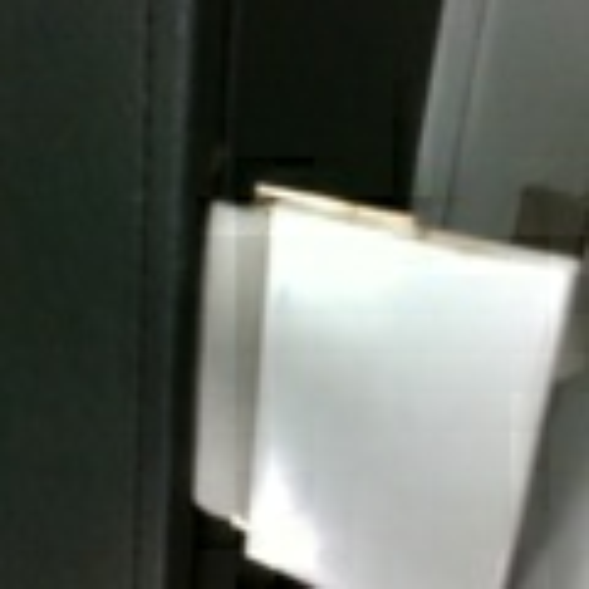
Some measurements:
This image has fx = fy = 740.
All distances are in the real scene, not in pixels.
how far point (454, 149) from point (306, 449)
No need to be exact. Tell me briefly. I get 6 centimeters.
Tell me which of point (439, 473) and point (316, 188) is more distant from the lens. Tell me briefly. It would be point (316, 188).
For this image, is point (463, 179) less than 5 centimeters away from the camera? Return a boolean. false
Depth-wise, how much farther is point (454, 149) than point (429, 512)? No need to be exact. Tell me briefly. Roughly 4 centimeters.
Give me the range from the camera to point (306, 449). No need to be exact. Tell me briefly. It's 8 centimeters away.
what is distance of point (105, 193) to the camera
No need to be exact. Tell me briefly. I'd estimate 9 centimeters.
